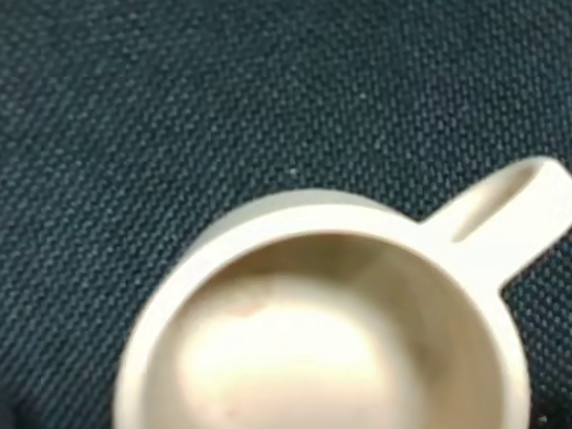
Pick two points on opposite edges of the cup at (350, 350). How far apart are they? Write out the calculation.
Actual size ~ 5.1 cm
Opposite edges: (125, 350), (522, 350)
Size in the image = 522 - 125 = 397 px
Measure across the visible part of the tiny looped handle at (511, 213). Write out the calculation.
Actual size ~ 1.8 cm
Opposite edges: (461, 255), (566, 170)
Size in the image = sqrt((566 - 461)**2 + (255 - 170)**2) = 135 px
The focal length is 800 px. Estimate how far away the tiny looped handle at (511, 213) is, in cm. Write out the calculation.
Distance = focal length * actual size / size in the image = 800 * 1.8 / 135 = 10.7 cm
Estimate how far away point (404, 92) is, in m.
0.139
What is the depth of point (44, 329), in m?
0.141
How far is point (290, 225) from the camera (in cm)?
9.9
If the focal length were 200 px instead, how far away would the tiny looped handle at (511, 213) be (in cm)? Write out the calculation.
Distance = focal length * actual size / size in the image = 200 * 1.8 / 135 = 2.7 cm
